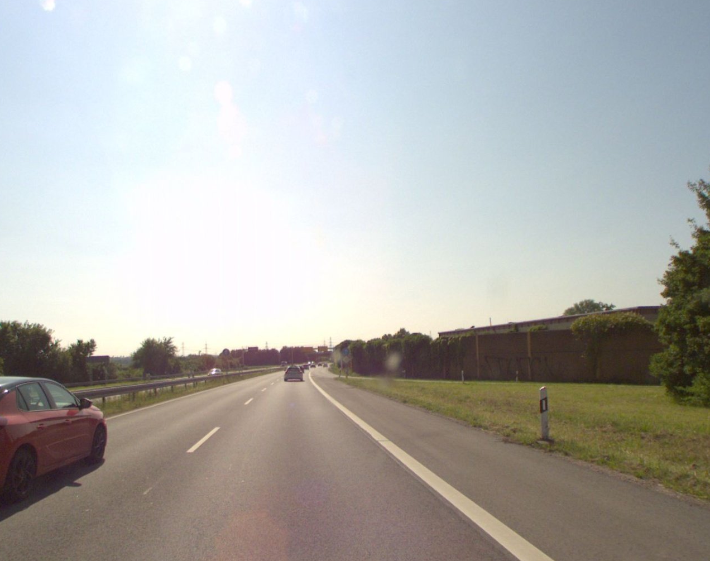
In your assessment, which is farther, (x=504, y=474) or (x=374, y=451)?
(x=374, y=451)

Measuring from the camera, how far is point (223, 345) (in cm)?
5285

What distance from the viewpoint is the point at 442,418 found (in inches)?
584

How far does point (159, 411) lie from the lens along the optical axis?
56.6 ft

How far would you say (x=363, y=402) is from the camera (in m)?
21.2

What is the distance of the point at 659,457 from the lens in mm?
9514

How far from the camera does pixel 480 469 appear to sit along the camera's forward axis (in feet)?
25.3

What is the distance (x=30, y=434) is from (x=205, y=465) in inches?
105

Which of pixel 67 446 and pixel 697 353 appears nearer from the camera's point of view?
pixel 67 446

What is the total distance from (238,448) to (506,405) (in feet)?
45.4

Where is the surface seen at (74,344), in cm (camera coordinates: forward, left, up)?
(6967, 3899, -844)

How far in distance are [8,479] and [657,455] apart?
32.9 ft

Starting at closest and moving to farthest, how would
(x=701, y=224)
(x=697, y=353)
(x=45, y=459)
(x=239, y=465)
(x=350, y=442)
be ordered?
(x=45, y=459)
(x=239, y=465)
(x=350, y=442)
(x=697, y=353)
(x=701, y=224)

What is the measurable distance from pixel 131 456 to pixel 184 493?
3.18m

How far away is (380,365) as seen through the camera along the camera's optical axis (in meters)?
73.3

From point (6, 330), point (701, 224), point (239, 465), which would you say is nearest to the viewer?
point (239, 465)

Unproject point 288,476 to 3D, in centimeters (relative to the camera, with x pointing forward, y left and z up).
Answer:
(700, 93, -262)

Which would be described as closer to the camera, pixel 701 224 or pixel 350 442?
pixel 350 442

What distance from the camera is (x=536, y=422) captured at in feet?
49.9

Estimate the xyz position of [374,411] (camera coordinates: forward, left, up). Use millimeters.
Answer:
(17241, -523, -4169)

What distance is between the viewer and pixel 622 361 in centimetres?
4587

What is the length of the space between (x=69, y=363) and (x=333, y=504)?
71009 millimetres

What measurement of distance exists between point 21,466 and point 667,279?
97.3 ft
